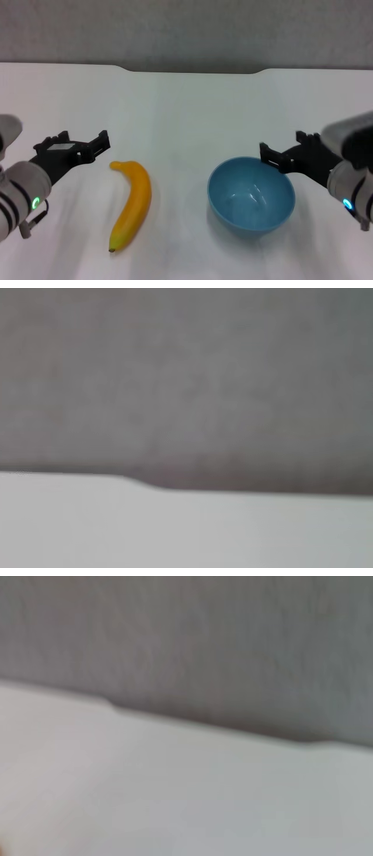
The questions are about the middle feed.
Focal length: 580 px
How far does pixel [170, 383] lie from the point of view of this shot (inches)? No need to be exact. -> 22in
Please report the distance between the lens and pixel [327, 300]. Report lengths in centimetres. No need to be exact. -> 54cm
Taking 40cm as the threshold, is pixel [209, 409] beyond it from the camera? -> Yes
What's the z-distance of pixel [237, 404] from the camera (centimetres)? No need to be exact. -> 57cm
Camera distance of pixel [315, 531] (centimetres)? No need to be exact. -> 54cm
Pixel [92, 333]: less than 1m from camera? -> Yes
